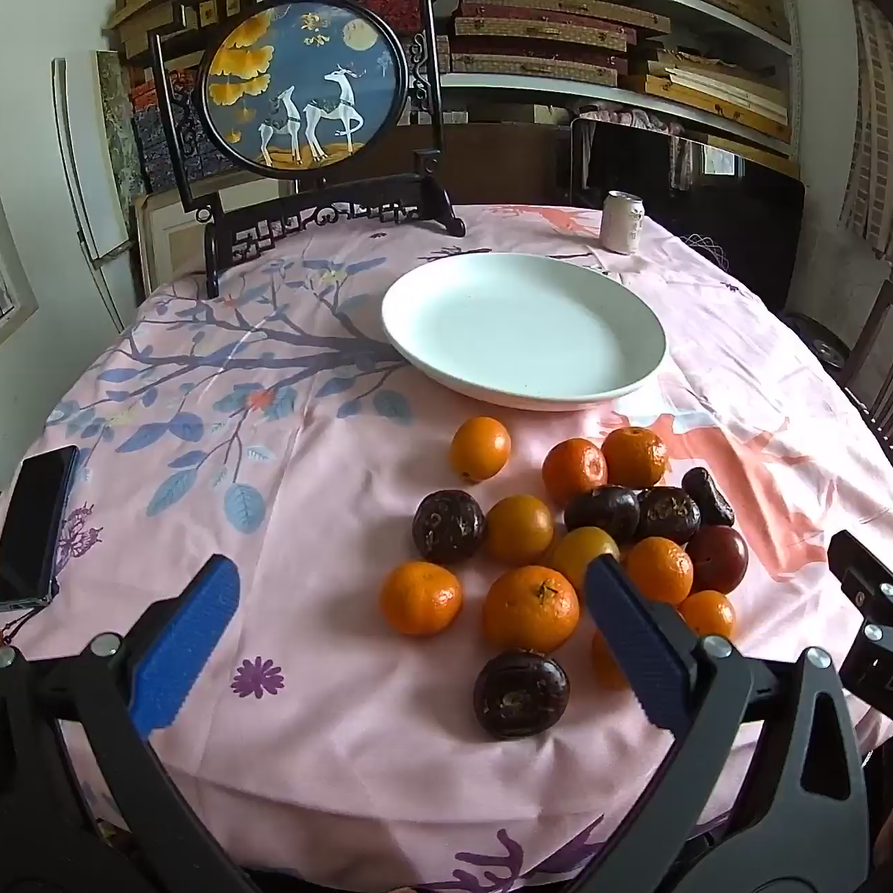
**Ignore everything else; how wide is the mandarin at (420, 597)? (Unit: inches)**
1.5in

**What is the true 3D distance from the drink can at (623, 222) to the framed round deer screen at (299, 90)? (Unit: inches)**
19.5in

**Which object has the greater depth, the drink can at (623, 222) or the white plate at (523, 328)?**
The drink can

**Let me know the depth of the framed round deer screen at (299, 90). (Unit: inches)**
16.6in

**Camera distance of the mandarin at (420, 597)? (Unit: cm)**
17.7cm

